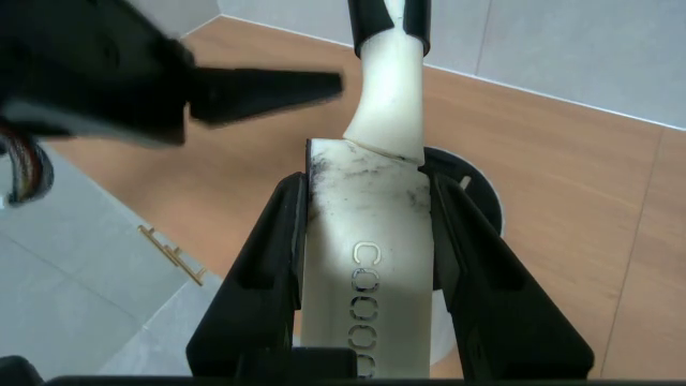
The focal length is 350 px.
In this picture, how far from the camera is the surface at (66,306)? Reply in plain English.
The z-distance from the camera to the surface at (66,306) is 950 mm.
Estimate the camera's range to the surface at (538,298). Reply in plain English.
The surface at (538,298) lies at roughly 77 mm from the camera.
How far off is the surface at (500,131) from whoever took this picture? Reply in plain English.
The estimated depth of the surface at (500,131) from the camera is 584 mm.
